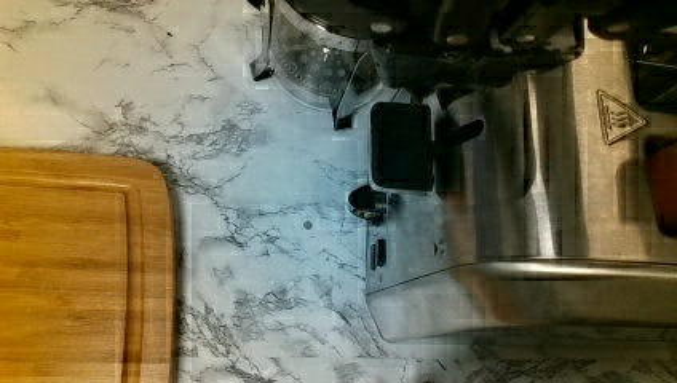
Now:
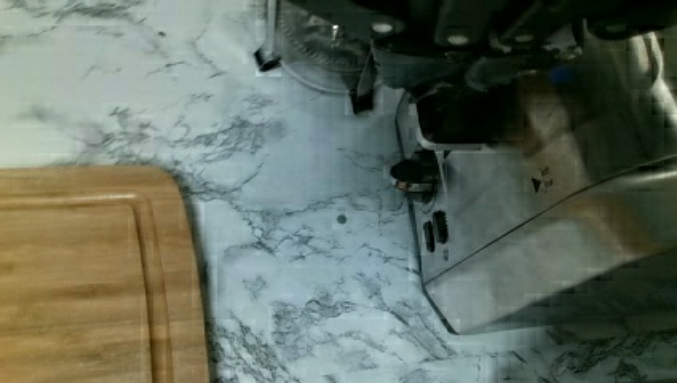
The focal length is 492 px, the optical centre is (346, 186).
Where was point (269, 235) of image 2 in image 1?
[241, 231]
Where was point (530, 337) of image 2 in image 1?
[454, 351]
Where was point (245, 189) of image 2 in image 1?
[226, 187]
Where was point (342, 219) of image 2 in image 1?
[308, 225]
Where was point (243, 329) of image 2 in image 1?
[207, 310]
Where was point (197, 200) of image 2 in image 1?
[182, 192]
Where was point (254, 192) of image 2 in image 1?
[234, 191]
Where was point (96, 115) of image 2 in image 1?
[103, 105]
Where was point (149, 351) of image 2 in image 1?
[124, 320]
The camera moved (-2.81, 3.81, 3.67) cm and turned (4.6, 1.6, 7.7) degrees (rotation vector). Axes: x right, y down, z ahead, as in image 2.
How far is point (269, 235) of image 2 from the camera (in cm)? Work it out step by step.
In image 1: (241, 231)
Lens distortion: small
With the camera's turn undone = (241, 231) rotated by (-4.6, -1.6, -7.7) degrees = (235, 286)
Disparity in y = 286 - 235 = 51 px
Pixels from centre = 286 - 186 = 100 px
Depth = (focal length × move down - pixels from centre × move ahead) / disparity = (492 × 3.81 - 100 × 3.67) / 51 = (1874.52 - 367) / 51 = 1507.52 / 51 = 29.6 cm
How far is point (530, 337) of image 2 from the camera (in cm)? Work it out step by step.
In image 1: (454, 351)
Lens distortion: small
With the camera's turn undone = (454, 351) rotated by (-4.6, -1.6, -7.7) degrees = (467, 379)
Disparity in x = 467 - 530 = -63 px
Pixels from centre = 467 - 346 = 121 px
Depth = (focal length × move right - pixels from centre × move ahead) / disparity = (492 × (-2.81) - 121 × 3.67) / (-63) = (-1382.52 - 444.07) / (-63) = -1826.59 / (-63) = 29.0 cm
